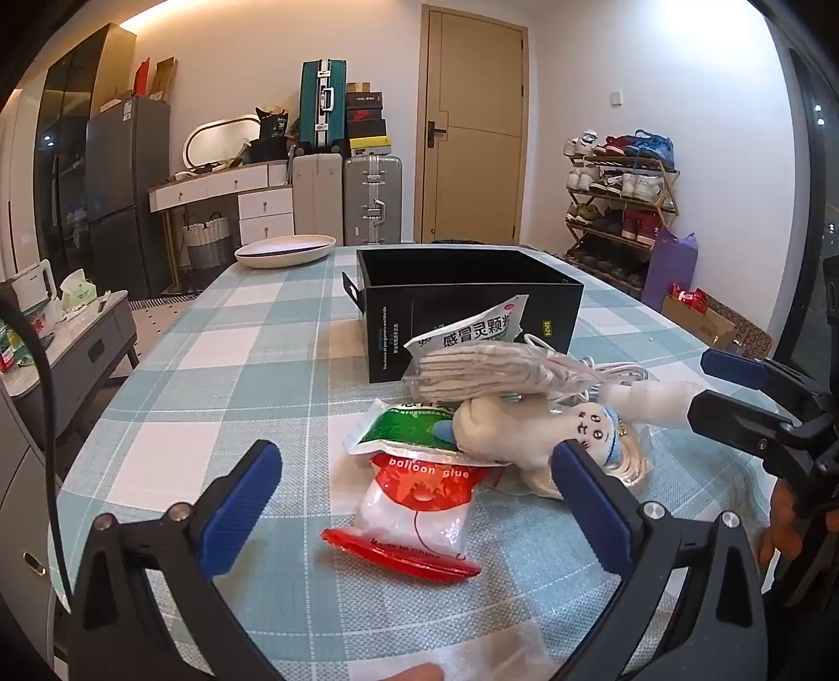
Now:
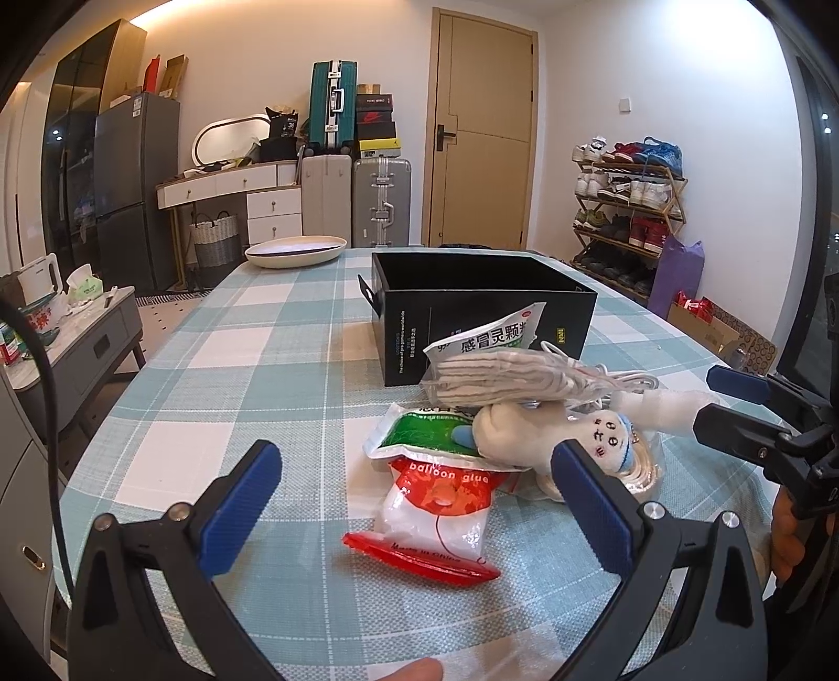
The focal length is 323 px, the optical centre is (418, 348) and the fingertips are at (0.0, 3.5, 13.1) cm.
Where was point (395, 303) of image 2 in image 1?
[376, 299]
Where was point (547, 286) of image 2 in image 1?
[533, 279]
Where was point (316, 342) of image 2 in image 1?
[303, 340]
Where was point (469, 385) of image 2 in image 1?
[450, 380]
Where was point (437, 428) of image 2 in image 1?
[418, 423]
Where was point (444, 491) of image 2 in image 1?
[424, 486]
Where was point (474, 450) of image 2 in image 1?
[454, 444]
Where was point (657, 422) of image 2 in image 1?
[645, 414]
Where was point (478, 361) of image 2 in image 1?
[457, 355]
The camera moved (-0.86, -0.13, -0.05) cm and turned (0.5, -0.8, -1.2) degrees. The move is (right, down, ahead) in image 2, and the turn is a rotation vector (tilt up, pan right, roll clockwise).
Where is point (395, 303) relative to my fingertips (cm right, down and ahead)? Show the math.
In image 1: (376, 299)
Lens distortion: small
Without the rotation = (376, 299) rotated by (-0.5, 0.8, 1.2) degrees = (382, 301)
Parallax in x = 382 − 395 = -13 px
Pixels from centre = 382 − 418 = -36 px
Depth = (focal length × move right − pixels from centre × move ahead) / parallax = (323 × (-0.86) − (-36) × (-0.05)) / (-13) = (-277.78 − 1.8) / (-13) = -279.58 / (-13) = 21.5 cm
Right of the camera = (x − centre x) × depth / focal length = (395 − 418) × 21.5 / 323 = -1.5 cm
Down from the camera = (y − centre y) × depth / focal length = (303 − 348) × 21.5 / 323 = -3.0 cm
From the fingertips = (right, down, depth) − fingertips = (-1.5, -3.0, 21.5) − (0.0, 3.5, 13.1) = (-1.5, -6.5, 8.4) cm
Between the fingers? no
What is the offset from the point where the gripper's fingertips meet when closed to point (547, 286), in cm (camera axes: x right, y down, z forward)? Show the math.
In image 1: (533, 279)
Lens distortion: small
Without the rotation = (533, 279) rotated by (-0.5, 0.8, 1.2) degrees = (539, 284)
Parallax in x = 539 − 547 = -8 px, too small to triangulate
Depth by eye ≈ 30.4 cm
Right of the camera ≈ 13.1 cm
Down from the camera ≈ -6.2 cm
From the fingertips = (right, down, depth) − fingertips = (13.1, -6.2, 30.4) − (0.0, 3.5, 13.1) = (13.1, -9.7, 17.3) cm
Between the fingers? no
